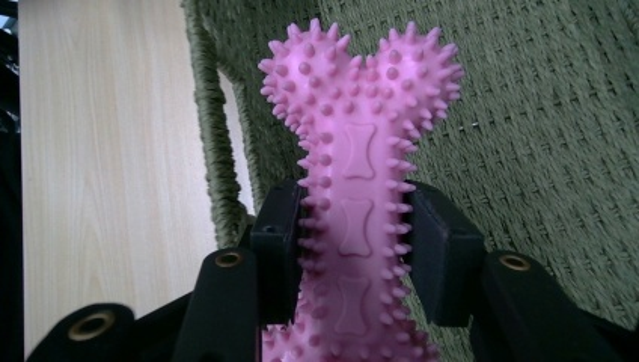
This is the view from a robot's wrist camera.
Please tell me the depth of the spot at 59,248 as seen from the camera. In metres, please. 0.279 m
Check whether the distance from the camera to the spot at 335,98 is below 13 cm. yes
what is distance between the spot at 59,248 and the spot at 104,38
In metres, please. 0.201 m
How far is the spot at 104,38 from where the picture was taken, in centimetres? 31.7 cm
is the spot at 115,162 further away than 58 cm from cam no
